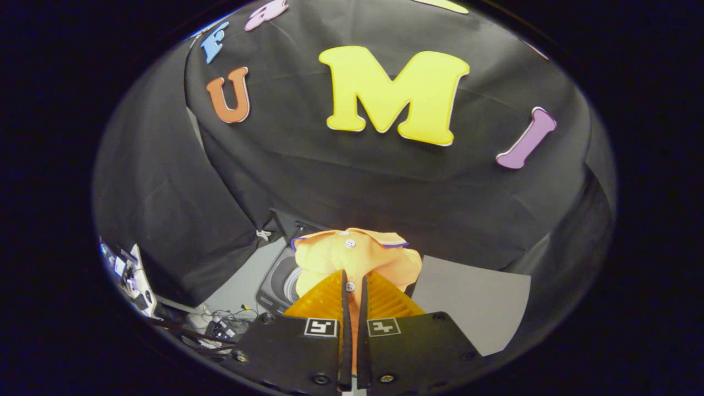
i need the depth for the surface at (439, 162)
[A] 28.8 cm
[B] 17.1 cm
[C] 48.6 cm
[C] 48.6 cm
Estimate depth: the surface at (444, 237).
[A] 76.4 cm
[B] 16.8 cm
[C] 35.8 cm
[A] 76.4 cm
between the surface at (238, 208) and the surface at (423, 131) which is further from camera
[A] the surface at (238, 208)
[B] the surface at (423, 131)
[A] the surface at (238, 208)
